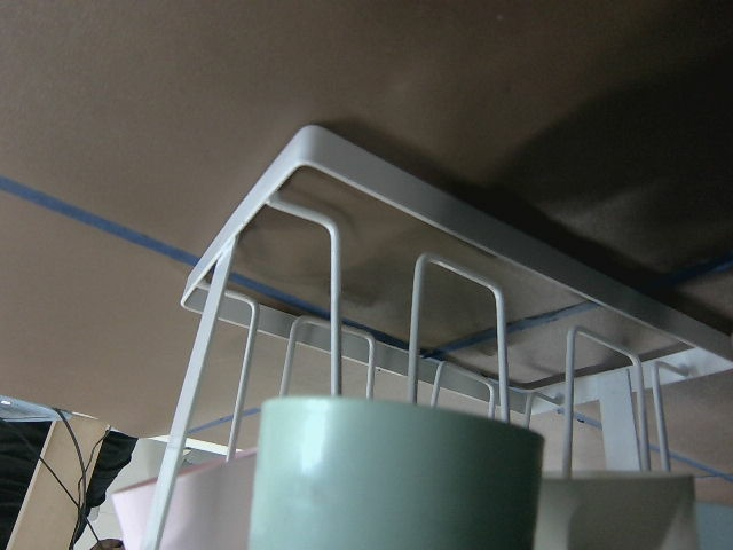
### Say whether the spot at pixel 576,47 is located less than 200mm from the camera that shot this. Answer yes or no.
Yes

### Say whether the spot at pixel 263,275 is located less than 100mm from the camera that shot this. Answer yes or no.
No

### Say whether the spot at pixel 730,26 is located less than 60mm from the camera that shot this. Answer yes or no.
No

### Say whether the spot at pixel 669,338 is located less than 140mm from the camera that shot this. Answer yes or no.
No

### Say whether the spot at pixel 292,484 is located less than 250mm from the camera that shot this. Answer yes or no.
Yes

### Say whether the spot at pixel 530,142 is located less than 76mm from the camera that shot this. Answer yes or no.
No

